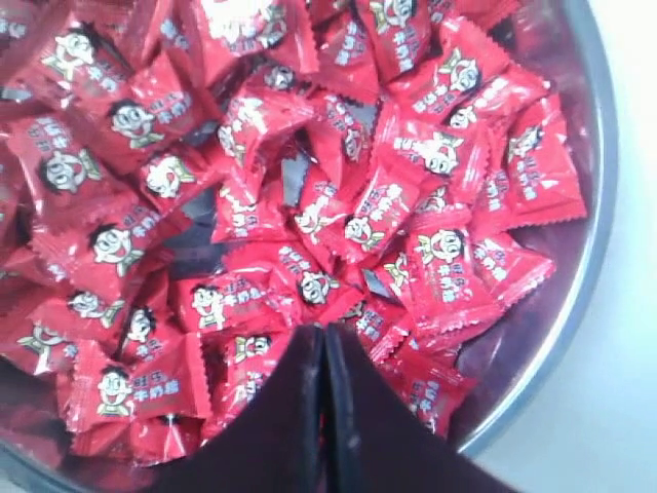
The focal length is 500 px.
Q1. If I drew a straight line from point x=29, y=144 to point x=207, y=290, how long would it be?
[a] 1.3 in
[b] 2.9 in
A1. b

Q2. Is the camera closer to point x=29, y=144 than to point x=228, y=184?
[a] No
[b] Yes
A2. b

Q3. What's the camera's distance to point x=427, y=129?
[a] 7.0 in
[b] 2.7 in
[c] 4.4 in
[d] 11.3 in
A3. a

Q4. Distance of point x=454, y=357 from the lens?
[a] 7.9 in
[b] 4.7 in
A4. a

Q5. What distance separates point x=411, y=239 from the camera?
[a] 7.2 in
[b] 4.8 in
A5. a

Q6. What's the as-the-crow-flies distance from point x=454, y=357 to point x=427, y=129?
[a] 12.2 in
[b] 6.6 in
[c] 3.6 in
A6. c

